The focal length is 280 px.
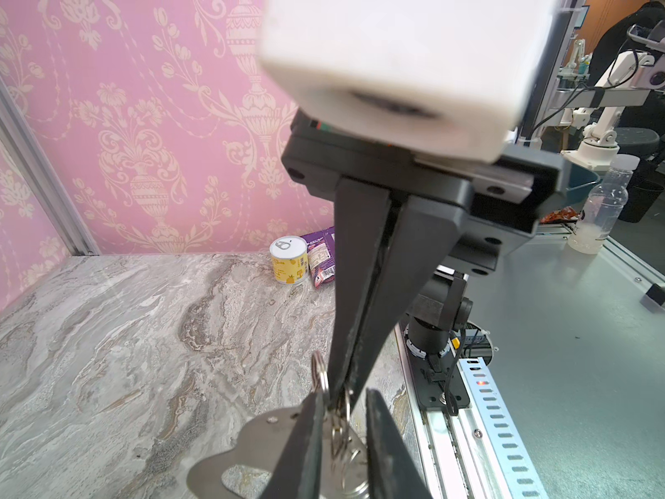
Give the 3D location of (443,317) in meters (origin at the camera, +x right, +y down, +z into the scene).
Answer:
(0.144, 0.082, 0.356)

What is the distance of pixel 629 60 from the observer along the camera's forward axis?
0.495m

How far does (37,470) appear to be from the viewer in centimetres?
34.7

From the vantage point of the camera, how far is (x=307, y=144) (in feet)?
0.341

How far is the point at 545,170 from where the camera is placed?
0.297 feet

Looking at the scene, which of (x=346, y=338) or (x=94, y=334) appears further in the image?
(x=94, y=334)

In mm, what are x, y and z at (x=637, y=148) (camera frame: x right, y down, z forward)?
(1217, -375, 1054)

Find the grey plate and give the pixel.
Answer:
(251,445)

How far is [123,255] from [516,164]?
79.6 cm

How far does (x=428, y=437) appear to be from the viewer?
1.163 ft

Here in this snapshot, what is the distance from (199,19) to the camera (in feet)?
1.599

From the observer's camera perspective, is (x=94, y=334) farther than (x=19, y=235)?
No

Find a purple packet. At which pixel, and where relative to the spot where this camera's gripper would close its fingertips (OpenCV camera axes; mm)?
(319, 255), offset (-29, -37, 508)

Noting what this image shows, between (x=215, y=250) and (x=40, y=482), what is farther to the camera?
(x=215, y=250)

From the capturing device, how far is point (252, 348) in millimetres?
464

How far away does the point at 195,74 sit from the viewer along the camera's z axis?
0.532 m

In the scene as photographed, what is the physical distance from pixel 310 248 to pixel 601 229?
64.7cm

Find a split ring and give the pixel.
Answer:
(338,427)

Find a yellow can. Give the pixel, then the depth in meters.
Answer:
[289,261], 0.552 meters

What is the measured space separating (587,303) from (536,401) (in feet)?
0.839

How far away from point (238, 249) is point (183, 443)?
453 mm
